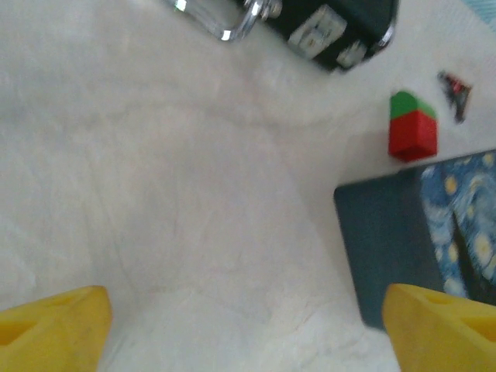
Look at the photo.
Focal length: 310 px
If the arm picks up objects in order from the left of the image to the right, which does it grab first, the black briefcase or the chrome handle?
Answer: the chrome handle
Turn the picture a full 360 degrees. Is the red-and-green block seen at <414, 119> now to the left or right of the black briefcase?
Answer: right
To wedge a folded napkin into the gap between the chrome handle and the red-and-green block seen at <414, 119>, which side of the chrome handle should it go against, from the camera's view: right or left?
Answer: right
